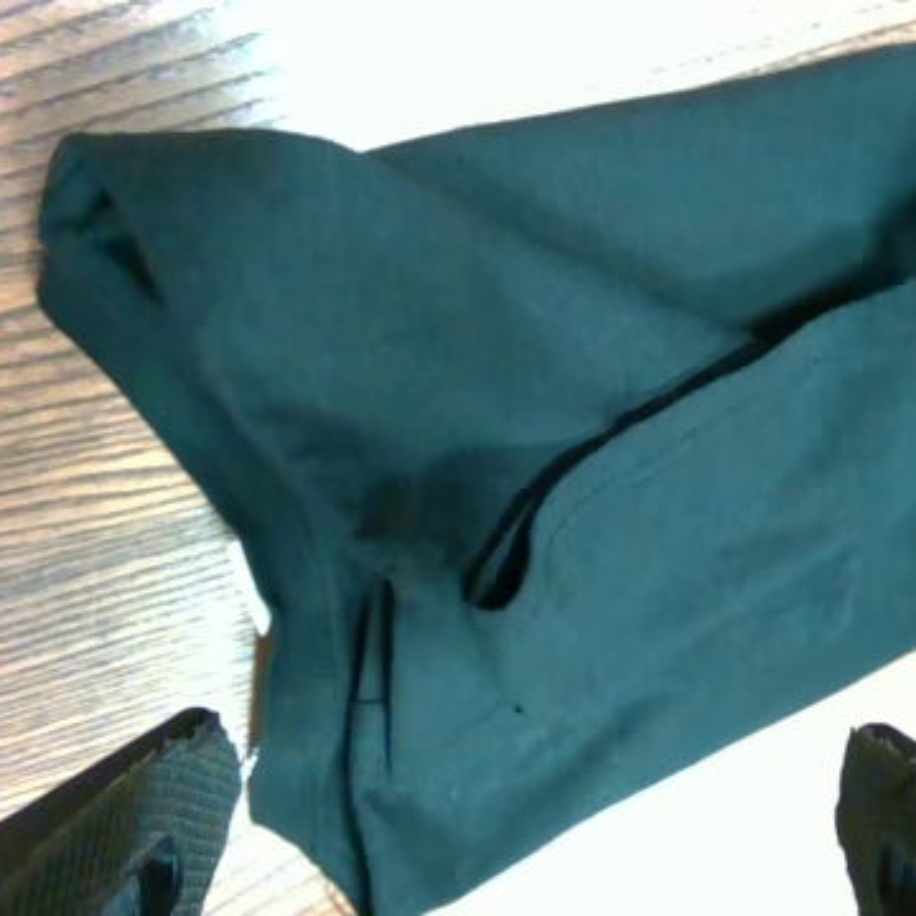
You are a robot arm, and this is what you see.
- Is the gripper lined up with the black cloth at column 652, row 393 to within 0.02m? Yes or no?
- no
- How far ahead of the fingertips is the black cloth, measured along the gripper's pointing direction (metres)?
- 0.15m
